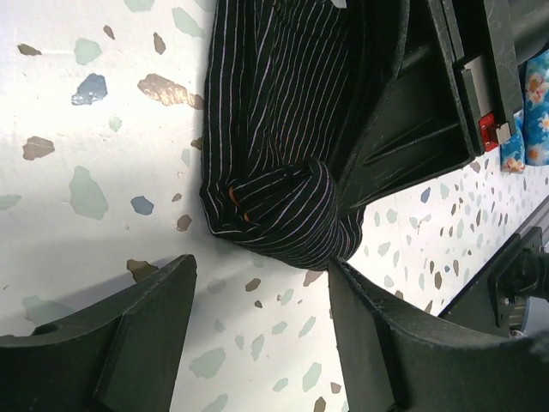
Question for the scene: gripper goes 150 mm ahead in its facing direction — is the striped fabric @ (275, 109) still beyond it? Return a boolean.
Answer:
False
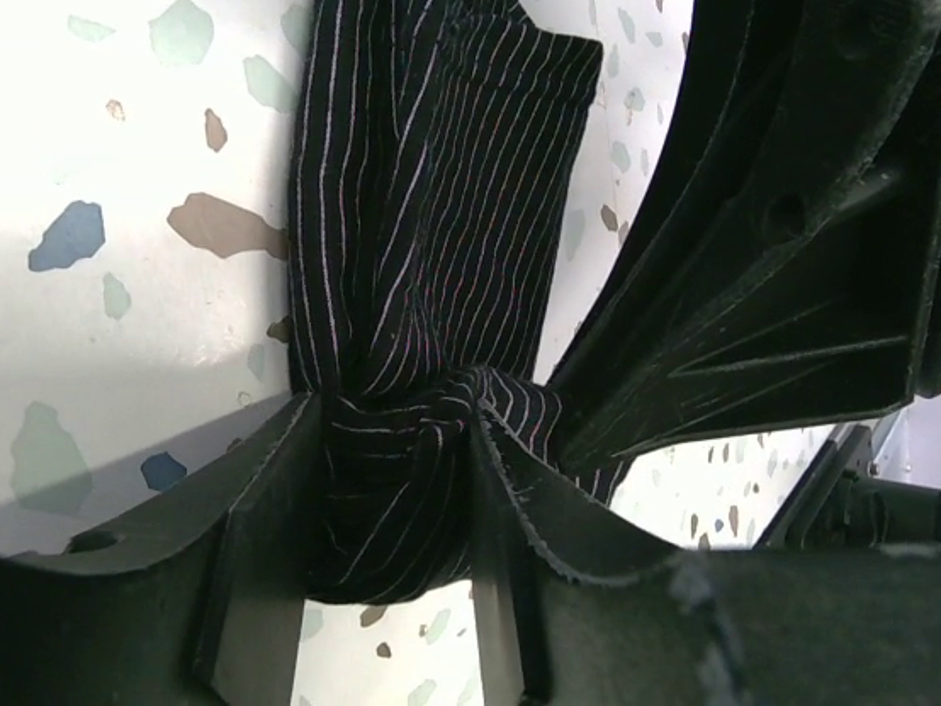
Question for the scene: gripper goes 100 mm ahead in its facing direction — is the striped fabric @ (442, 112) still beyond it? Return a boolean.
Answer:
False
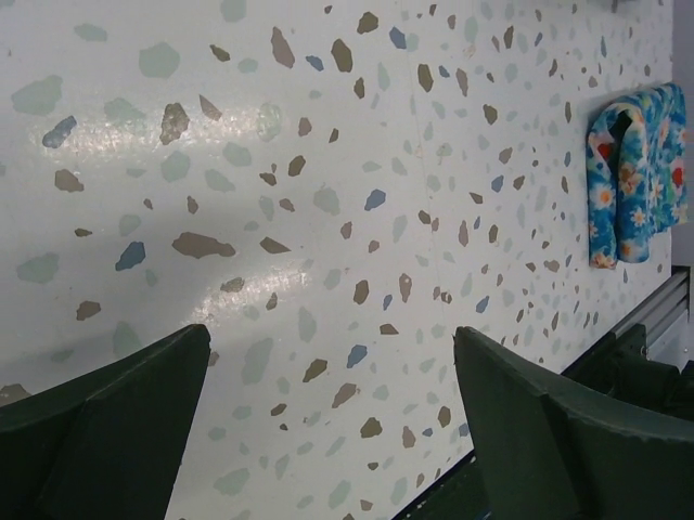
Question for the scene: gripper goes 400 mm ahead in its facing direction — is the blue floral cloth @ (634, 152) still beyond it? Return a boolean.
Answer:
False
